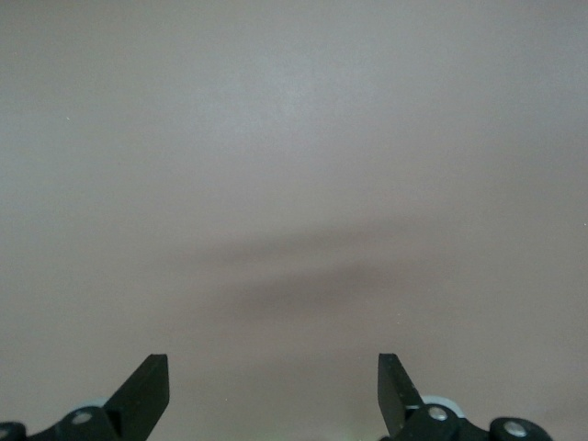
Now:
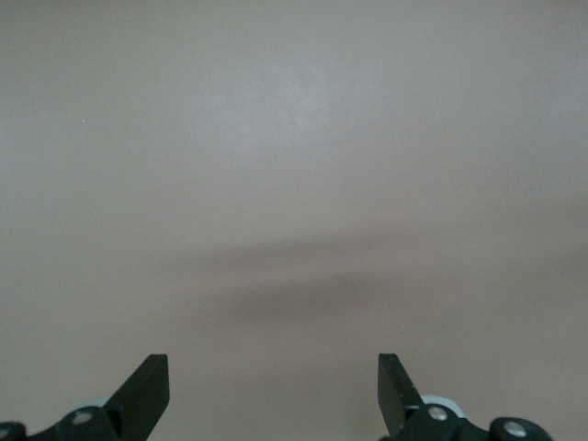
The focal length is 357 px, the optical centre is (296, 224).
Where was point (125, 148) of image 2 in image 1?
[111, 145]
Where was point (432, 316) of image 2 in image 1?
[429, 303]
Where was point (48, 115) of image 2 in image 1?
[31, 115]
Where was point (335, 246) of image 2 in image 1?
[328, 236]
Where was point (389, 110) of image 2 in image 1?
[376, 95]
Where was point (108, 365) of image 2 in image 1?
[106, 363]
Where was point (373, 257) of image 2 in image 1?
[367, 246]
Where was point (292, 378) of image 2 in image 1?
[290, 371]
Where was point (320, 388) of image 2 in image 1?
[318, 379]
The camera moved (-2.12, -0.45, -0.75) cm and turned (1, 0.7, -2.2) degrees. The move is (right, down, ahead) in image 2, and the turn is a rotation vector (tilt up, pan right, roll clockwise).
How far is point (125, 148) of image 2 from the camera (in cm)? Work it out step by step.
Same point in image 1: (111, 145)
Lens distortion: small
Corrected for the turn = (111, 145) rotated by (-1, -0.7, 2.2) degrees = (109, 144)
Disparity in x = 109 - 125 = -16 px
Pixels from centre = 109 - 296 = -187 px
Depth = (focal length * move right - pixels from centre * move ahead) / disparity = (357 * (-2.12) - (-187) * (-0.75)) / (-16) = (-756.84 - 140.25) / (-16) = -897.09 / (-16) = 56.1 cm
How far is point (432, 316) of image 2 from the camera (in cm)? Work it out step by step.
Same point in image 1: (429, 303)
Lens distortion: small
Corrected for the turn = (429, 303) rotated by (-1, -0.7, 2.2) degrees = (421, 314)
Disparity in x = 421 - 432 = -11 px
Pixels from centre = 421 - 296 = 125 px
Depth = (focal length * move right - pixels from centre * move ahead) / disparity = (357 * (-2.12) - 125 * (-0.75)) / (-11) = (-756.84 - (-93.75)) / (-11) = -663.09 / (-11) = 60.3 cm
